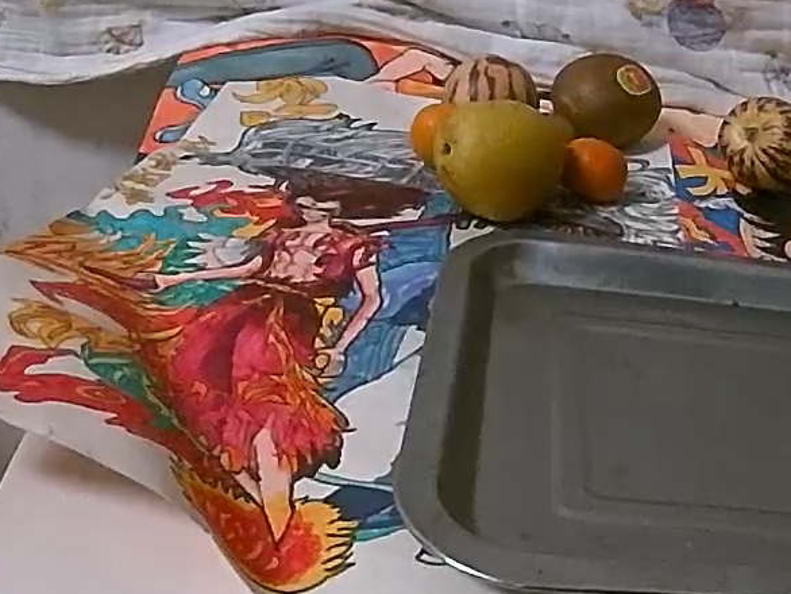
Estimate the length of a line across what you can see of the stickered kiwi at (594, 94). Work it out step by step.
Real size ≈ 5.9 cm
Opposite edges: (554, 80), (659, 117)
Apparent size = √((659 - 554)² + (117 - 80)²) = 111 px
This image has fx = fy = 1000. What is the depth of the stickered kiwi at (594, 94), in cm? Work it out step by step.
Distance from the camera = focal length × real size / apparent size = 1000 × 5.9 / 111 = 53.2 cm
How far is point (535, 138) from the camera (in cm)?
42.7
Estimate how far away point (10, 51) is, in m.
0.592
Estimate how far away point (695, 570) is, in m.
0.255
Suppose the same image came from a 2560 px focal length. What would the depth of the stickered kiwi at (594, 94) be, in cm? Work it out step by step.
Distance from the camera = focal length × real size / apparent size = 2560 × 5.9 / 111 = 136.1 cm
